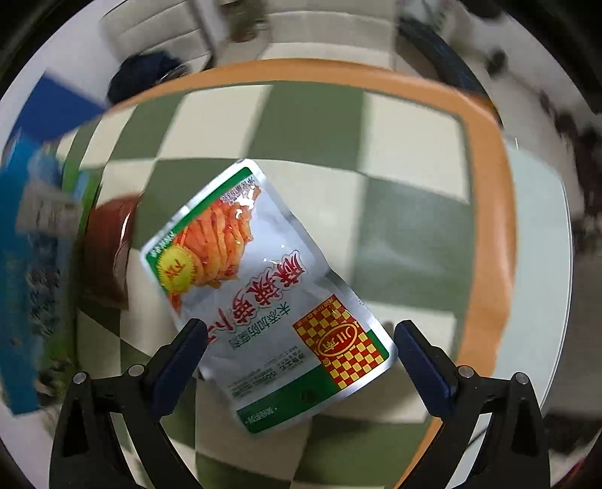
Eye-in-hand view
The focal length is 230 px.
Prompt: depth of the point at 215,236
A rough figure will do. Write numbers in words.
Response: thirteen centimetres

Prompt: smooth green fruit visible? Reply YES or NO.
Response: NO

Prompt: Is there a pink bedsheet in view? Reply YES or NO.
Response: NO

